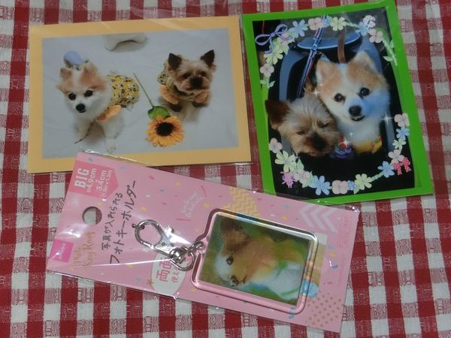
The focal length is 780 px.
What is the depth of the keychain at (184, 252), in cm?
39.6
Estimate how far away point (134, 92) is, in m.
0.422
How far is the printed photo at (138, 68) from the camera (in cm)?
42.3
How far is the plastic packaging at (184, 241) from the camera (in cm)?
39.6
